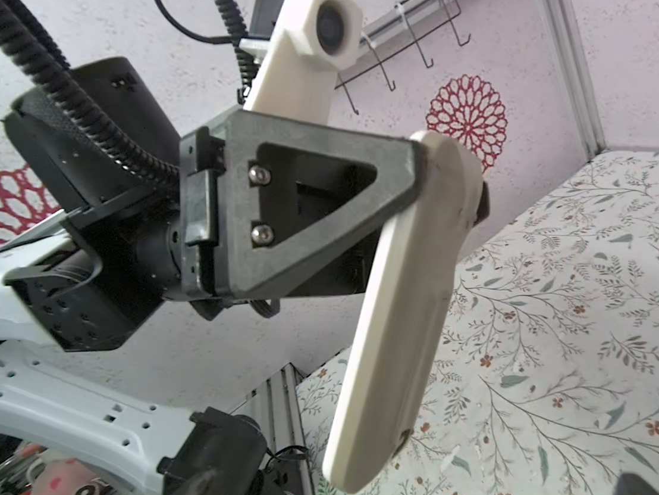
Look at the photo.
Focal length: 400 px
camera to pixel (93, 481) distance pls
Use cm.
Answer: Estimated at 75.5 cm.
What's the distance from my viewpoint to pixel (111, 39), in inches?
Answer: I'd estimate 24.4 in.
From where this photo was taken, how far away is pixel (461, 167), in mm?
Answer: It's roughly 132 mm from the lens.
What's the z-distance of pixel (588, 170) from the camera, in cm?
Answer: Roughly 66.3 cm.
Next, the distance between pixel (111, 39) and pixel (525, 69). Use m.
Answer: Around 0.657 m.
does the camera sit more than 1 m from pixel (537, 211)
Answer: Nope
